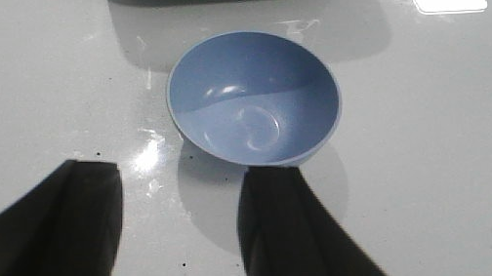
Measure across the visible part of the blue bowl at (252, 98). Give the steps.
Actual size ≈ 13.3 cm
Edges: (167, 98), (340, 98)
Size in pixels = 340 - 167 = 173 px
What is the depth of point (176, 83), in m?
0.39
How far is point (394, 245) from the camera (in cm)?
35.1
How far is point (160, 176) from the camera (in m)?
0.39
